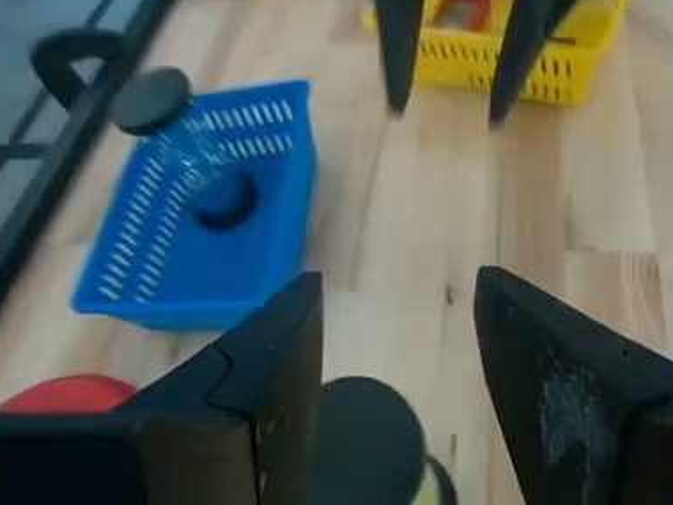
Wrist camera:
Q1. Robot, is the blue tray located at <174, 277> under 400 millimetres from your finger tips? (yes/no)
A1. yes

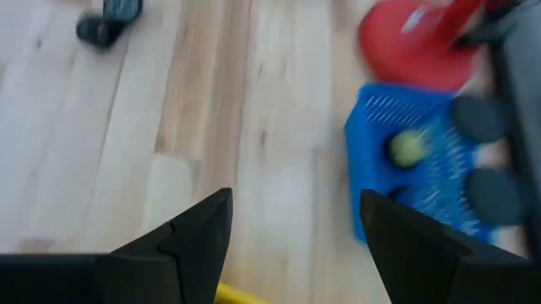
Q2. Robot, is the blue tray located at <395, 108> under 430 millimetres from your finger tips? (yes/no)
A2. yes

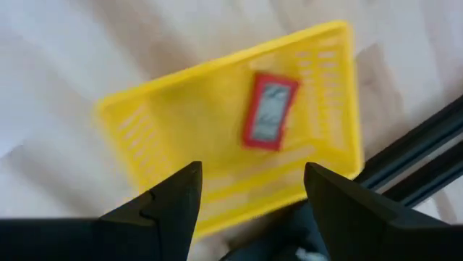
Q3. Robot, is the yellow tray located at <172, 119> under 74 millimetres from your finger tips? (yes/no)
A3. no

